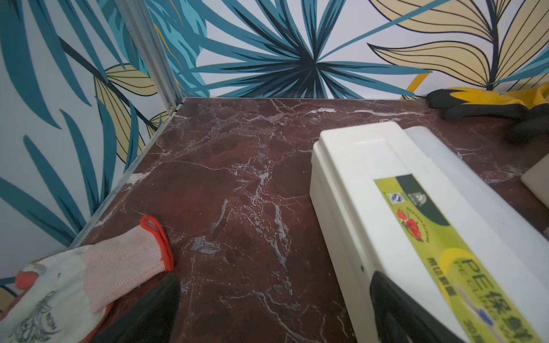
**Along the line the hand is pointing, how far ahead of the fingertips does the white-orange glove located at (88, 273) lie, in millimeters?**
59 mm forward.

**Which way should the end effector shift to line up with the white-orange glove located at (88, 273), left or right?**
I'd say left.

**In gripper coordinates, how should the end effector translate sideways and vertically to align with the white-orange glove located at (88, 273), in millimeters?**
Shift 175 mm left and 75 mm down.

